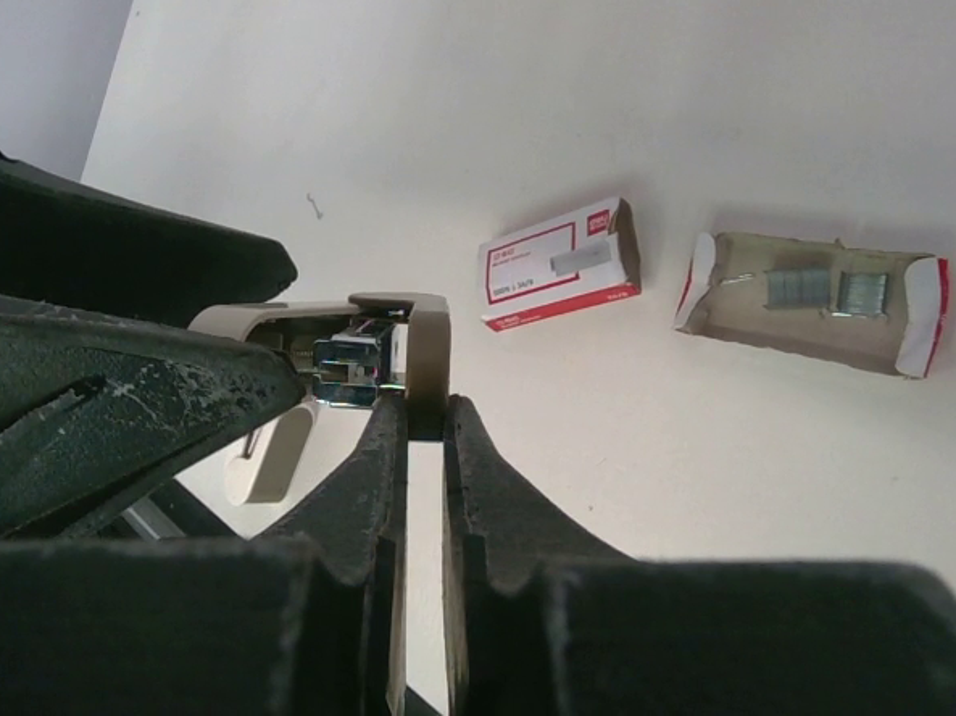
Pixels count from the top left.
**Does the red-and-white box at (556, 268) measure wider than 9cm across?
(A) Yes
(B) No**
(B) No

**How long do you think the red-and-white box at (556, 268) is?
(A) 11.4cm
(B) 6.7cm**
(B) 6.7cm

